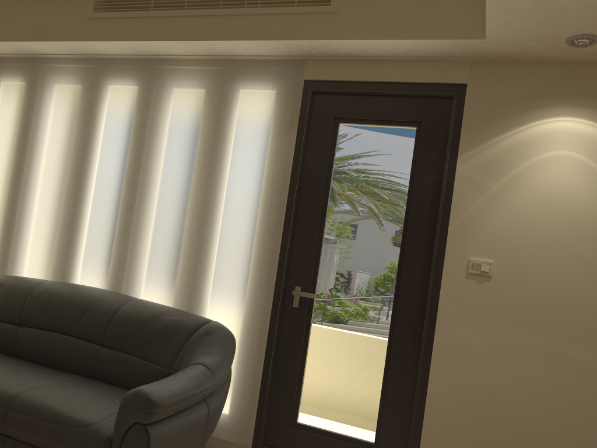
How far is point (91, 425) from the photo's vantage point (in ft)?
8.02

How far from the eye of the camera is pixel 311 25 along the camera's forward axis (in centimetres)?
304

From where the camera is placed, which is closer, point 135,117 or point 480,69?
point 480,69

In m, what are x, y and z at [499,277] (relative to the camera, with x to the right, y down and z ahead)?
(1.11, 0.30, 2.85)

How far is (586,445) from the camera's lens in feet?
8.66

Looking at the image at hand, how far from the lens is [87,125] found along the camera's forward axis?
390 centimetres

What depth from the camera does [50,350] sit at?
3.26 m

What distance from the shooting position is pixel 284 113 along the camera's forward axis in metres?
3.36

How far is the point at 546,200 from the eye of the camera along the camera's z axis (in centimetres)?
280

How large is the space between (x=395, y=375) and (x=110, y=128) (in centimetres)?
264

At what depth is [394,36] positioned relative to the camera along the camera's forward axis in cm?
286

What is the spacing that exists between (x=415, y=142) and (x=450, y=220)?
522 millimetres

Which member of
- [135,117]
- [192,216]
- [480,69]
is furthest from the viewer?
[135,117]

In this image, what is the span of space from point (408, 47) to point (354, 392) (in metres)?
2.05

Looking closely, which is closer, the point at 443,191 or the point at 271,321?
the point at 443,191

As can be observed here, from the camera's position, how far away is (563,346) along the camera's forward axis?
2.72m

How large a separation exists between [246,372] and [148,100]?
203 cm

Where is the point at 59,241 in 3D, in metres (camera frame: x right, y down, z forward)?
(-1.80, 0.13, 3.89)

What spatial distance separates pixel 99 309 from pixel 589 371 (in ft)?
9.23

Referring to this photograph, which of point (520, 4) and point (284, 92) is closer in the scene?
point (520, 4)

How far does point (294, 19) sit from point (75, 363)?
248 cm

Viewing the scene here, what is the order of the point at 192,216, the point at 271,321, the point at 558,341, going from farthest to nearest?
the point at 192,216
the point at 271,321
the point at 558,341

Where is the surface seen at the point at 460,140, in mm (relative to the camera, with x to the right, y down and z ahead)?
(934, -483, 2986)
